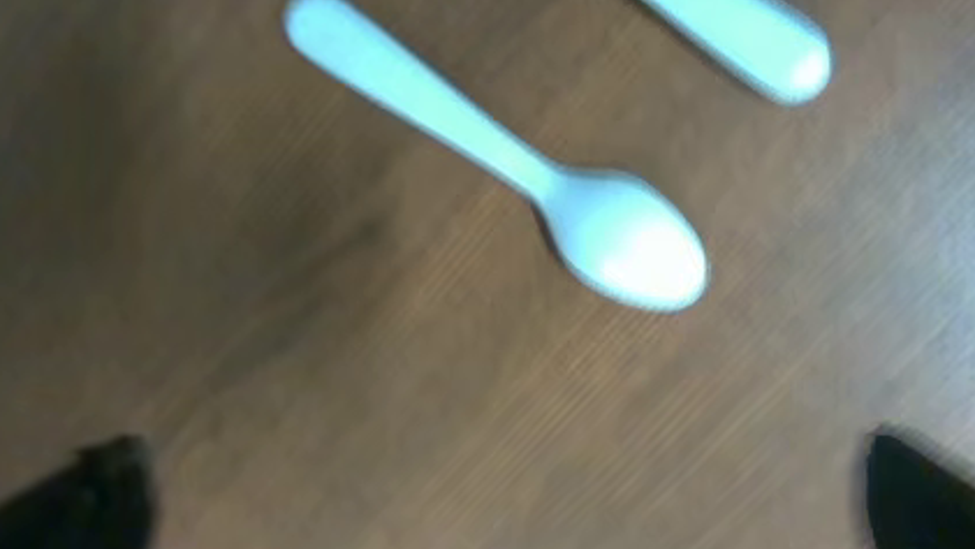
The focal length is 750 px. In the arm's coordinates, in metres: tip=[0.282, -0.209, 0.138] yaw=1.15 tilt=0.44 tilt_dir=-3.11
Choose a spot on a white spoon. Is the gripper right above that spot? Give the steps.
White spoon: pixel (624, 237)
Where the gripper would land: (581, 296)
Gap right in the picture ≈ 0.013 m
Gap up in the picture ≈ 0.020 m
Picture right, in the arm's axes = (cos(yaw), sin(yaw)) = (cos(1.15), sin(1.15)) = (0.408, 0.913)
Picture up, in the arm's axes = (-sin(yaw), cos(yaw)) = (-0.913, 0.408)
Move = gap right × picture right + gap up × picture up = 0.013 × (0.408, 0.913) + 0.020 × (-0.913, 0.408) = (-0.013, 0.020) m
Goal = tip + move = (0.282, -0.209) + (-0.013, 0.020) = (0.269, -0.189) m
Distance to move = √((-0.013)² + 0.020²) = 0.024 m
Lined up (within 0.02 m)? 0.024 ≥ 0.02, so no
